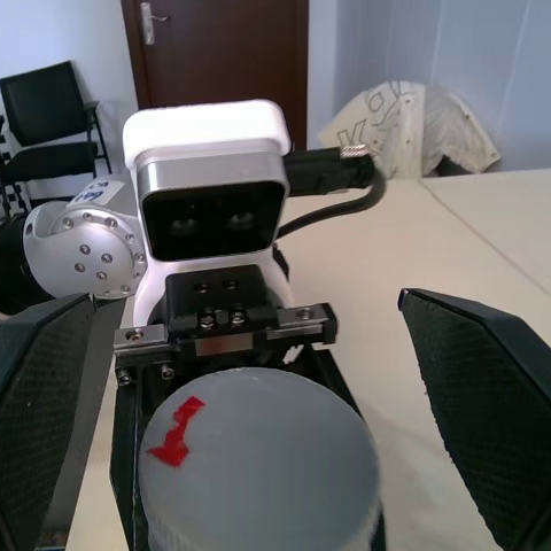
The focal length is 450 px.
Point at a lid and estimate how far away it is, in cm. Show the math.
Position in the image: (256, 459)
Edge pixels: (139, 459), (377, 459)
Size in pixels = 377 - 139 = 238 px
Physical size ≈ 4.6 cm
Distance = focal length · physical size / size in pixels = 450 · 4.6 / 238 = 8.7 cm
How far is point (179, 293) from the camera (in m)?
0.15
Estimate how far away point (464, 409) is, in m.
0.08
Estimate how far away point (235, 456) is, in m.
0.09
